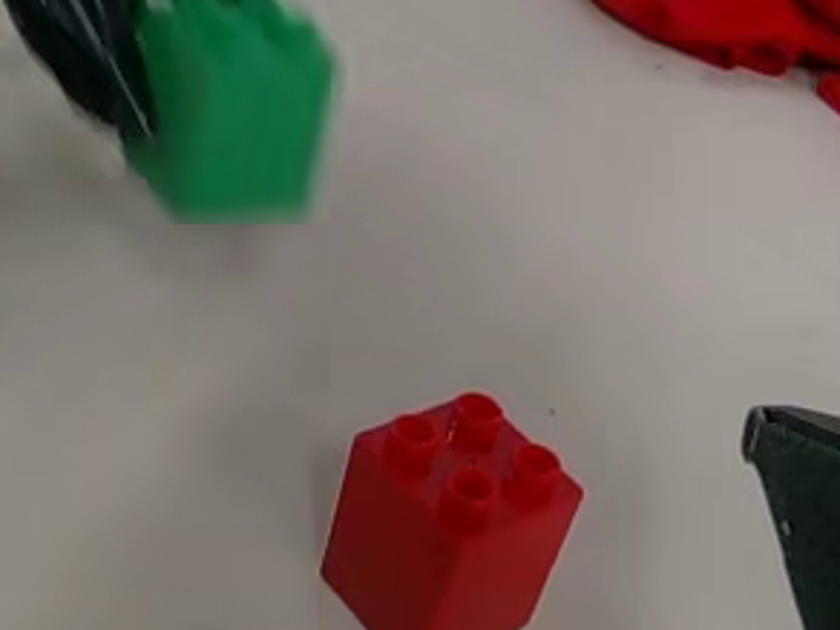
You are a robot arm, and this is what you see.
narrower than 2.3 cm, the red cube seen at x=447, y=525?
Nope.

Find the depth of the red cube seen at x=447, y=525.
About 195 mm.

